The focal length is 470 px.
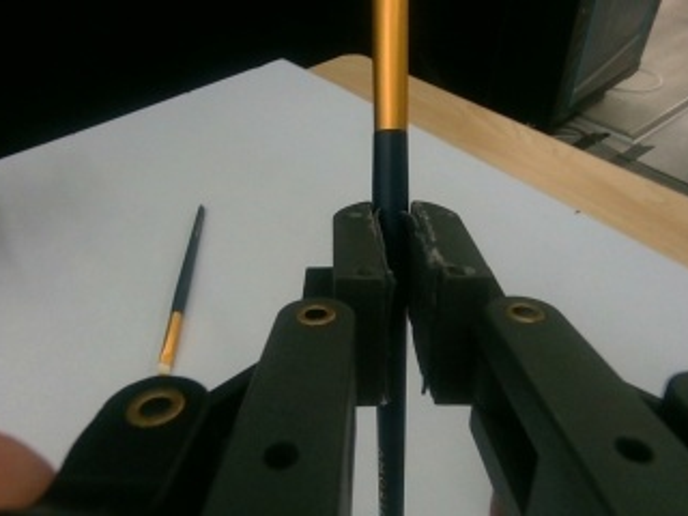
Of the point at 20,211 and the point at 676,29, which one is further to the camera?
the point at 676,29

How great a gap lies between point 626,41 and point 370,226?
199.8 centimetres

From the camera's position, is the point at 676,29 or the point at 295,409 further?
the point at 676,29

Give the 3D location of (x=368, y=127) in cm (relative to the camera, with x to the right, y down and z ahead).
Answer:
(2.3, -12.2, 43.6)

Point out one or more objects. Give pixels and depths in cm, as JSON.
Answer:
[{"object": "stick", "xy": [390, 162], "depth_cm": 9.5}]

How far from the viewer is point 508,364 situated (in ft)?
0.213

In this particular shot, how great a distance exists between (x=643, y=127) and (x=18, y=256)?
1884 millimetres

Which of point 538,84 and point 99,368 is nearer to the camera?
point 99,368

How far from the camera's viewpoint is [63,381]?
26.9 centimetres

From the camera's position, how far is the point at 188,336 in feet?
0.929

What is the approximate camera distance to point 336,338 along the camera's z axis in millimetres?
68

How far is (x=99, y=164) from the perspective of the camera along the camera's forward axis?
1.426 ft

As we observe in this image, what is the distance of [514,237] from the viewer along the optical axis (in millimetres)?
316

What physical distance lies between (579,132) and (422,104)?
55.15 inches

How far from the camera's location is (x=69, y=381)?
0.269m

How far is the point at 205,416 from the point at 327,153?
0.367 m

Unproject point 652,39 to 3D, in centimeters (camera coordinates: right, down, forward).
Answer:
(145.7, -103.1, 214.6)

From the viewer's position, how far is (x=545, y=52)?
130.2 centimetres
